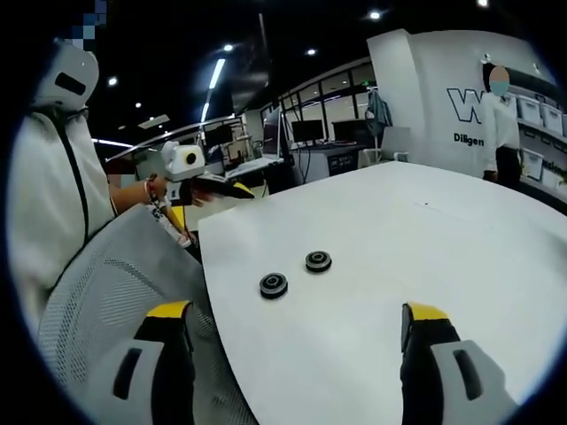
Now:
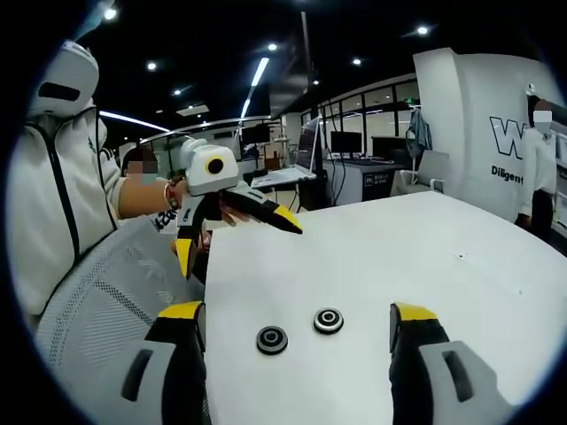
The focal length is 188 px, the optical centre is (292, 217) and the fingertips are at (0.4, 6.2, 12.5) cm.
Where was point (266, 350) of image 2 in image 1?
[269, 293]
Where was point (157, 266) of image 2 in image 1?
[158, 243]
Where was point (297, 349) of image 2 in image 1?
[295, 289]
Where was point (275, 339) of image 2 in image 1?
[276, 282]
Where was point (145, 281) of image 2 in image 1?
[151, 255]
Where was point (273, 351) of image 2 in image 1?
[276, 293]
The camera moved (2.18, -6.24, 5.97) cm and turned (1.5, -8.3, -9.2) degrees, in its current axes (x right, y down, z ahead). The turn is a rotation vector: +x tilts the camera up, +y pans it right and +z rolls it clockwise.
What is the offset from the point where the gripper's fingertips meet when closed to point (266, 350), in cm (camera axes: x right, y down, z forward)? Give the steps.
In image 1: (269, 293)
Lens distortion: too large to triangulate
Depth by eye ≈ 19.8 cm
Right of the camera ≈ -3.4 cm
Down from the camera ≈ 17.2 cm
Offset = (right, down, depth) − fingertips = (-3.4, 17.2, 19.8) − (0.4, 6.2, 12.5) = (-3.8, 11.0, 7.3) cm
Between the fingers? no
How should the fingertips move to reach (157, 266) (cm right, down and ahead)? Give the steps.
In image 1: (158, 243)
Lens distortion: too large to triangulate
Depth by eye ≈ 25.0 cm
Right of the camera ≈ -22.9 cm
Down from the camera ≈ 8.4 cm
Offset = (right, down, depth) − fingertips = (-22.9, 8.4, 25.0) − (0.4, 6.2, 12.5) = (-23.3, 2.2, 12.5) cm
Between the fingers? no
